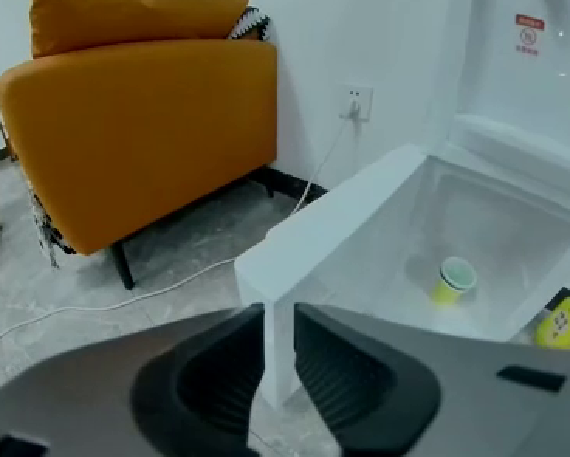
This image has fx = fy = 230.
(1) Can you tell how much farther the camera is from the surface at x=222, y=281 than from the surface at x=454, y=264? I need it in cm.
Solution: about 17.3 cm
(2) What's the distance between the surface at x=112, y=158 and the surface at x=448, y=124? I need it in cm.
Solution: about 54.6 cm
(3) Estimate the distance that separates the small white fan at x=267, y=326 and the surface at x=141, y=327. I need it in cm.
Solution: small white fan not found
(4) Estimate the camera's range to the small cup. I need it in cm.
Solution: about 40.8 cm
